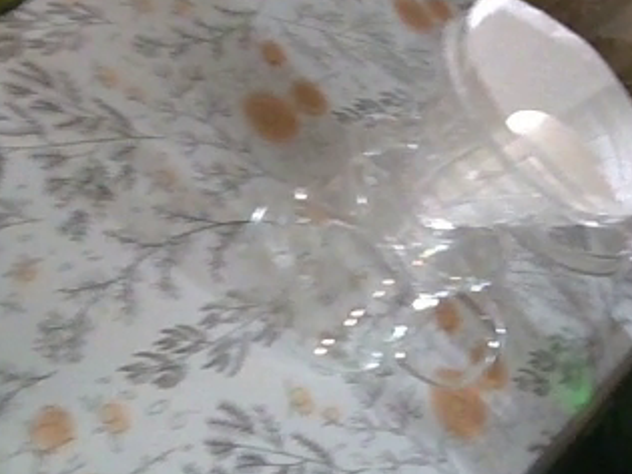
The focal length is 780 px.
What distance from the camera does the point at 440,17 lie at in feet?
2.162

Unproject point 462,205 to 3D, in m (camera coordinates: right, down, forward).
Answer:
(0.060, -0.013, 0.327)

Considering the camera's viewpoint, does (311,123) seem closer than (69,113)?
No

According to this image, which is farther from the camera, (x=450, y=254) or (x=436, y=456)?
(x=436, y=456)

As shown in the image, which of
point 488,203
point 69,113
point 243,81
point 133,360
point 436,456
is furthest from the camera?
point 243,81

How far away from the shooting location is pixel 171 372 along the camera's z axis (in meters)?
0.365

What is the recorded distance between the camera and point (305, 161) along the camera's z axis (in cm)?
48.2

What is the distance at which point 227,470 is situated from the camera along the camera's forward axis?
35.9 cm

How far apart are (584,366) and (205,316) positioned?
283 mm

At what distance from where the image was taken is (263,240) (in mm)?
434

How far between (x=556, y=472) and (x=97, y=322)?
0.283 metres

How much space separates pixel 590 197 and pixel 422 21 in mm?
388

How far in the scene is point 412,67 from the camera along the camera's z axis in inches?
23.58

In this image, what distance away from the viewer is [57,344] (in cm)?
34.0

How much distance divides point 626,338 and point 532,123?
366 millimetres

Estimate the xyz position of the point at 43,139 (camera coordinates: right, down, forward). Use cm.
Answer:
(-13.7, -4.9, 38.2)

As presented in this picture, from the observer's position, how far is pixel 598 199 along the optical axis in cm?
28.8
